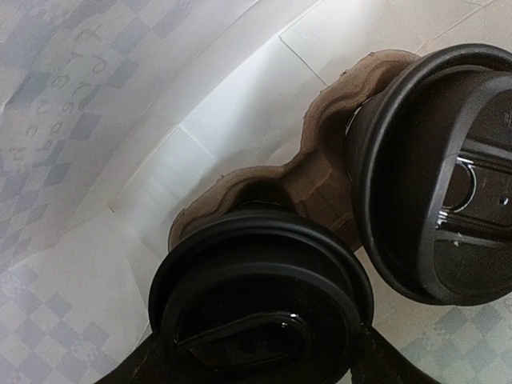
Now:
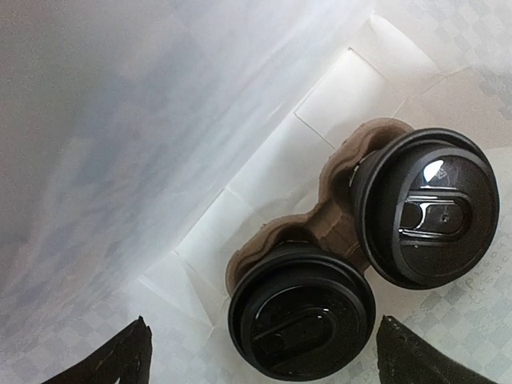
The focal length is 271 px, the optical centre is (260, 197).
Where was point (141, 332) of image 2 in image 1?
on the gripper
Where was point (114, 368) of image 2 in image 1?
on the gripper
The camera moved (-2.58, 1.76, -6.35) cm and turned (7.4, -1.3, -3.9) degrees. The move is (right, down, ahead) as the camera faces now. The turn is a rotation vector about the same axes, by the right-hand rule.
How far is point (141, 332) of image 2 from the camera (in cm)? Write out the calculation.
Match in image 1: it moves with the camera, so can't triangulate
Depth by eye ~ 8.7 cm
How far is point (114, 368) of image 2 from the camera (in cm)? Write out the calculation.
Match in image 1: it moves with the camera, so can't triangulate
Depth by eye ~ 6.4 cm
